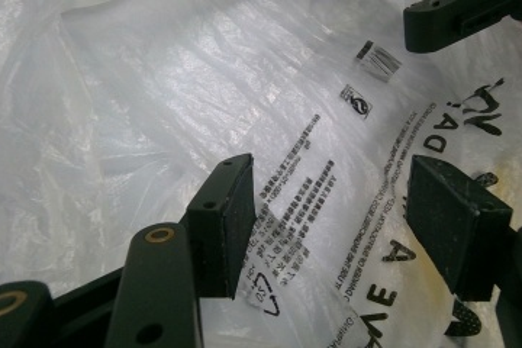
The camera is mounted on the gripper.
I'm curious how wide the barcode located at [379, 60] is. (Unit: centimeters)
around 2.7 cm
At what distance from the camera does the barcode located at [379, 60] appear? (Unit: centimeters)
around 21.2 cm
